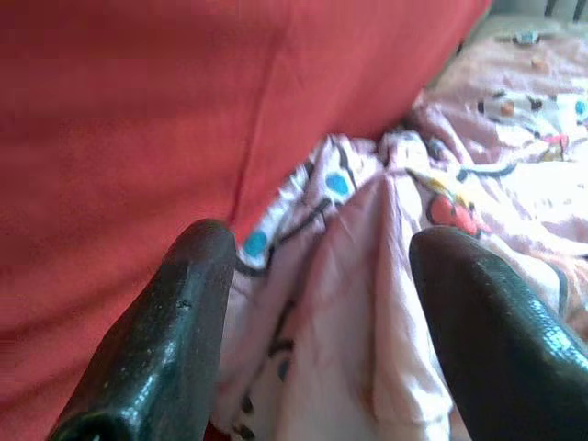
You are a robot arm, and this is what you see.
Let me know the depth of the spot at pixel (173,144). Report lengths in centimetres.
Approximately 12.7 centimetres
Is it the spot at pixel (107,102) or the spot at pixel (566,288) that's farther from the camera?
The spot at pixel (566,288)
What is the distance between the camera and the spot at pixel (55,100)? Report lengths in centimetres.
Approximately 8.2 centimetres
I want to know how far the spot at pixel (301,188) is from the camera. Report lengths in centimetres.
Approximately 37.1 centimetres
Which is nearest the camera out of the spot at pixel (167,68) and the spot at pixel (121,217)?
The spot at pixel (167,68)
What's the distance between the spot at pixel (107,102) and the spot at pixel (167,68)? Report lengths in centimetres.
Approximately 2.0 centimetres
How far is the spot at pixel (55,100) located from the spot at pixel (121,217)? Report lengths in centimetres.
Approximately 5.1 centimetres
